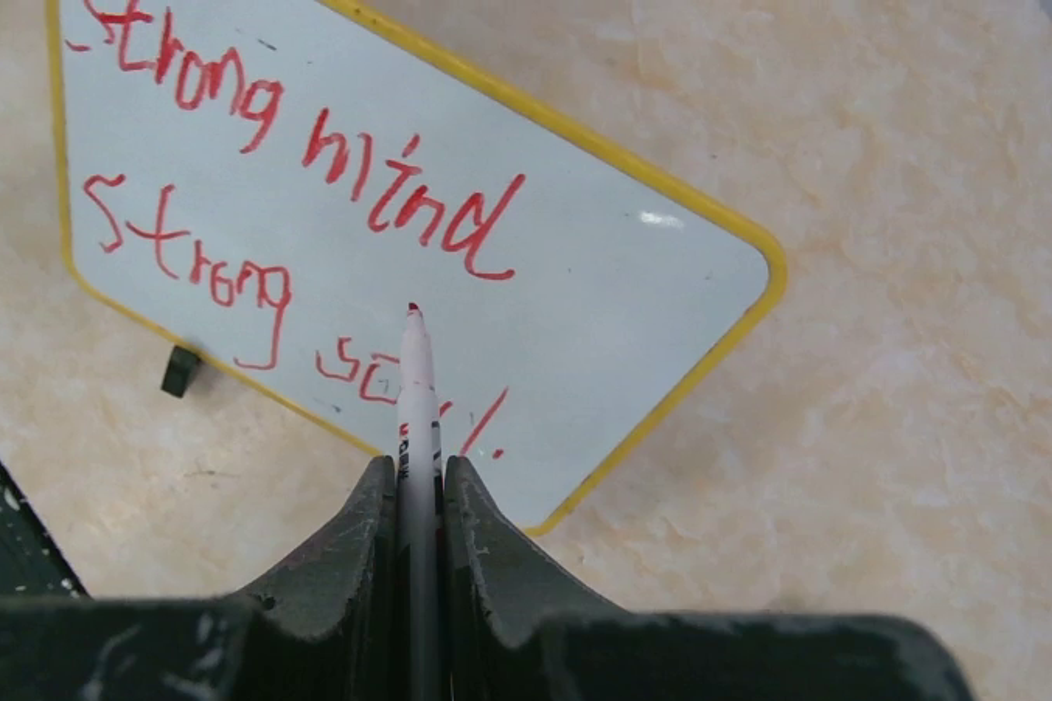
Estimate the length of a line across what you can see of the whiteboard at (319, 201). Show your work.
Real size: about 29.7 cm
Edges: (53, 54), (674, 399)
Size in pixels = sqrt((674 - 53)^2 + (399 - 54)^2) = 710 px
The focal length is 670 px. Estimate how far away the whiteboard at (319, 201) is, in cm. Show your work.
Distance from the camera = focal length * real size / size in pixels = 670 * 29.7 / 710 = 28.0 cm
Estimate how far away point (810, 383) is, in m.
0.414
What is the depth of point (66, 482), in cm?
38.7
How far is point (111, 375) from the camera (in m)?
0.391
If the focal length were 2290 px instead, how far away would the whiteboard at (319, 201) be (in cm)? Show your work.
Distance from the camera = focal length * real size / size in pixels = 2290 * 29.7 / 710 = 95.8 cm
